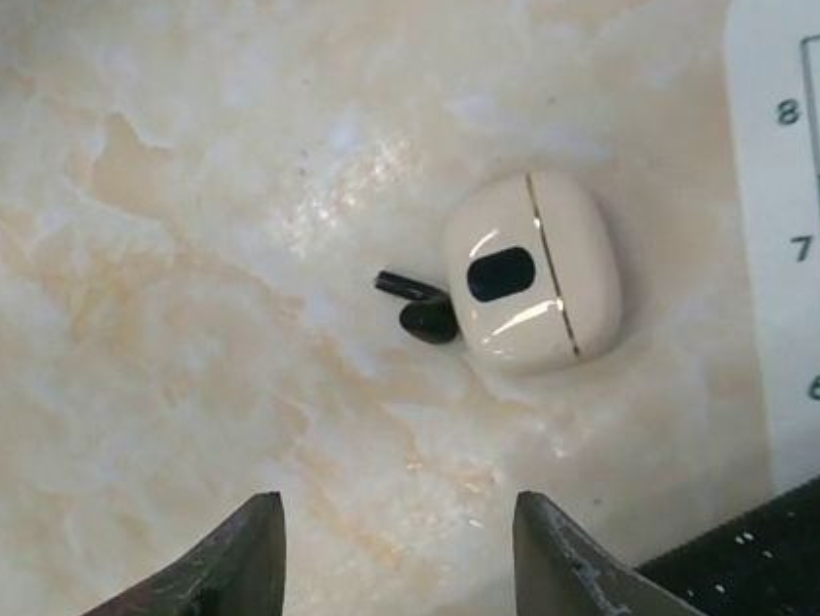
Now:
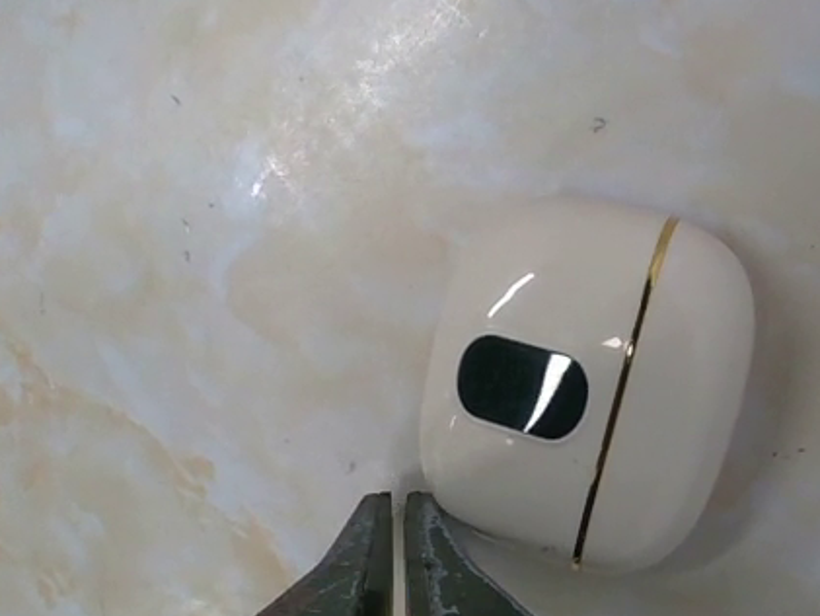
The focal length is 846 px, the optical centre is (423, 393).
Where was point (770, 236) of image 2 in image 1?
[637, 158]
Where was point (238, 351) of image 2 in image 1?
[329, 228]
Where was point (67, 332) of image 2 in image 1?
[213, 219]
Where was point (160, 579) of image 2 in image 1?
[257, 379]
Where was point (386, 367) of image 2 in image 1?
[422, 234]
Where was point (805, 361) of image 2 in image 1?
[654, 223]
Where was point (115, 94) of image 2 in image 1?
[267, 77]
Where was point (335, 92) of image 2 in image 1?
[404, 80]
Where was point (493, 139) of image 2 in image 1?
[493, 107]
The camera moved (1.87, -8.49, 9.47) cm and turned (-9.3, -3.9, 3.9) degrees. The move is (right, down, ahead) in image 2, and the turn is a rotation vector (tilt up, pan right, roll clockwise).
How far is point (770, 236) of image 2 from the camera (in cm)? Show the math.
Same point in image 1: (637, 158)
Lens distortion: small
Corrected for the turn = (637, 158) rotated by (9.3, 3.9, -3.9) degrees = (692, -23)
Disparity in y = -23 − 236 = -259 px
Pixels from centre = -23 − 393 = -416 px
Depth = (focal length × move down − pixels from centre × move ahead) / disparity = (846 × (-8.49) − (-416) × 9.47) / (-259) = (-7182.54 − (-3939.52)) / (-259) = -3243.02 / (-259) = 12.5 cm
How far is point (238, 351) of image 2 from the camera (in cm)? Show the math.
Same point in image 1: (329, 228)
Lens distortion: small
Corrected for the turn = (329, 228) rotated by (9.3, 3.9, -3.9) degrees = (368, 86)
Disparity in y = 86 − 351 = -265 px
Pixels from centre = 86 − 393 = -307 px
Depth = (focal length × move down − pixels from centre × move ahead) / disparity = (846 × (-8.49) − (-307) × 9.47) / (-265) = (-7182.54 − (-2907.29)) / (-265) = -4275.25 / (-265) = 16.1 cm
